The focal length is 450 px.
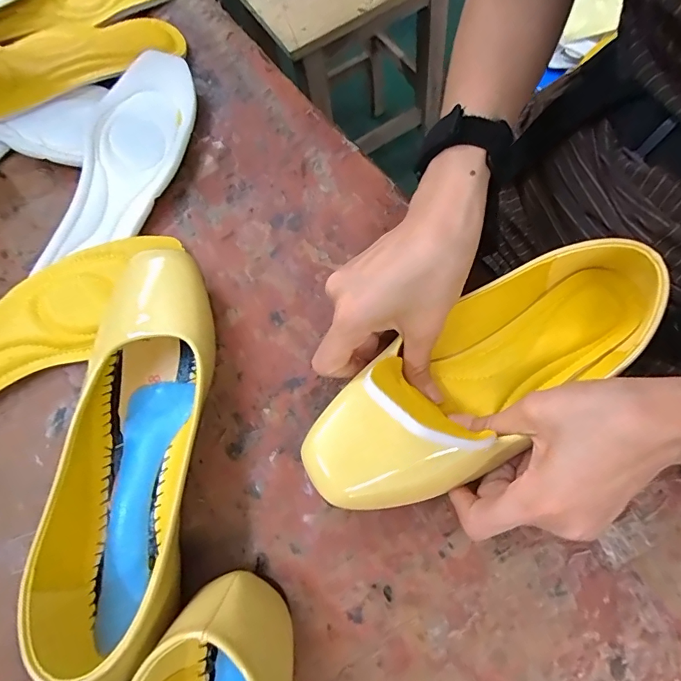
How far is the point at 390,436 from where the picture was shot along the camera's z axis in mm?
265

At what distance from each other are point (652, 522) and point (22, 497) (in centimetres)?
40.2

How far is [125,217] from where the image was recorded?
1.135 ft

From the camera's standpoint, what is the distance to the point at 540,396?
0.249 m

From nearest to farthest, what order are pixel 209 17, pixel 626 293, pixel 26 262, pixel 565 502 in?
pixel 565 502
pixel 626 293
pixel 26 262
pixel 209 17

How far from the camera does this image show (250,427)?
0.303m

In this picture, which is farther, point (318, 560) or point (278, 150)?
point (278, 150)

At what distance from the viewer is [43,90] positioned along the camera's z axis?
37.2 centimetres

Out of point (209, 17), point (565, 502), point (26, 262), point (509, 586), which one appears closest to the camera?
point (565, 502)

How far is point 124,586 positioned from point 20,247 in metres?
0.266

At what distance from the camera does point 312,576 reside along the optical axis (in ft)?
0.905

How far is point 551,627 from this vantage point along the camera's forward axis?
0.260 m

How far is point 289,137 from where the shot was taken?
37.3cm

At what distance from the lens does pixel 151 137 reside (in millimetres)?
362

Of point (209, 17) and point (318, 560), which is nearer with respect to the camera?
point (318, 560)

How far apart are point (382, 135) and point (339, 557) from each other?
953 millimetres

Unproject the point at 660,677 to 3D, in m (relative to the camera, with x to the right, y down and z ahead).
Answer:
(0.180, 0.189, 0.248)

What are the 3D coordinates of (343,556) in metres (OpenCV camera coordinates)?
(0.002, 0.132, 0.276)

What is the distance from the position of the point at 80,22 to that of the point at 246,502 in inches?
17.82

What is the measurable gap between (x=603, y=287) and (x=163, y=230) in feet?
1.072

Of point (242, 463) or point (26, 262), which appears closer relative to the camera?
point (242, 463)

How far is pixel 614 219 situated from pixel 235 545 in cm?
35.5

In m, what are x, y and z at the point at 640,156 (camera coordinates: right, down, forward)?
(0.215, -0.132, 0.307)
